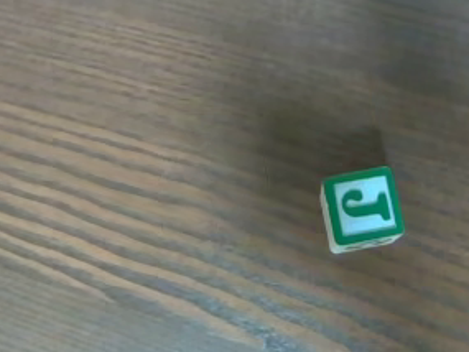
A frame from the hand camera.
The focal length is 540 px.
Operator: If this photo were flipped top-to-bottom, on which side of centre would the green block at (359, 194) be: left or right? Answer in JSON.
Robot: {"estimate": "right"}
Operator: If I push the green block at (359, 194) from its left side, will it move toward the centre or away from the centre of the photo? Answer in JSON.
Robot: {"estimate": "away from the centre"}
